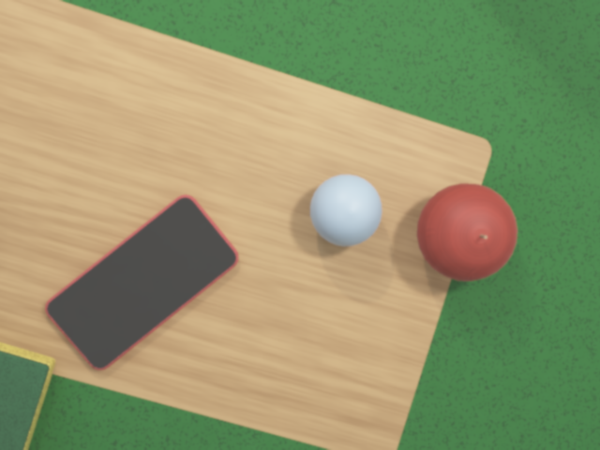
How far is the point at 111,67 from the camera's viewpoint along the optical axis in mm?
579

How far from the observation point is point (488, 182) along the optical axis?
612 mm

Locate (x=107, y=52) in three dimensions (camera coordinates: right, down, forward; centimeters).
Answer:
(-15.4, -13.8, 57.8)

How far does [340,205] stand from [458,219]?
89 millimetres

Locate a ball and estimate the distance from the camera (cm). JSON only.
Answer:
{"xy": [346, 210], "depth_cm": 54.6}

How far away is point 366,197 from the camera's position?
1.810 ft

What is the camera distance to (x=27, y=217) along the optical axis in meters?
0.582

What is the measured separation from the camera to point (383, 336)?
0.614 meters

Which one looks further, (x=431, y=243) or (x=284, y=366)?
(x=284, y=366)

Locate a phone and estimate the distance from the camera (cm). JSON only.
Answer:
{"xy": [142, 282], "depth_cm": 58.5}

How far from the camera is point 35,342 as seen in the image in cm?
59.0

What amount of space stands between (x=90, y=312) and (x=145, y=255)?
64mm

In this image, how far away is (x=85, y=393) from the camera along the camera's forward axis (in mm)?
597

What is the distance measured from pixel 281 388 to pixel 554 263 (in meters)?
0.256

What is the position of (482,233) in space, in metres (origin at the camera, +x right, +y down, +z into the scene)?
(0.136, 0.007, 0.540)

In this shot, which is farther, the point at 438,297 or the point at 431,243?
the point at 438,297

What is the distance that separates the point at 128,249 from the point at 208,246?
0.209 feet

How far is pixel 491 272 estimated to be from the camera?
559mm
